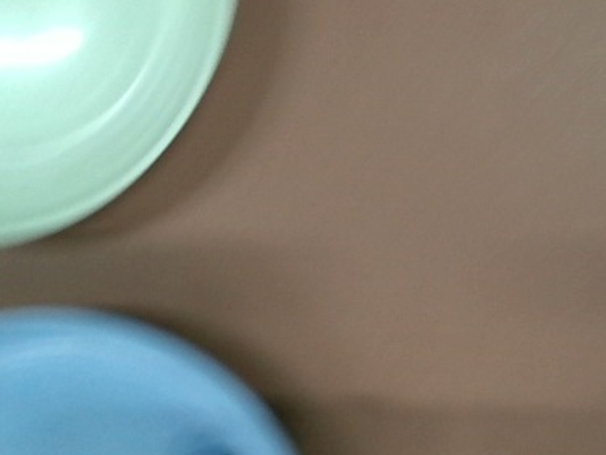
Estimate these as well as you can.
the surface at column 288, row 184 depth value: 10 inches.
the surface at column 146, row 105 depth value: 9 inches.
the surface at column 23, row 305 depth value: 10 inches.
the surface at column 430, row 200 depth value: 9 inches.
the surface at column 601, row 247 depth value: 9 inches.
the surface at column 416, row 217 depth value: 9 inches.
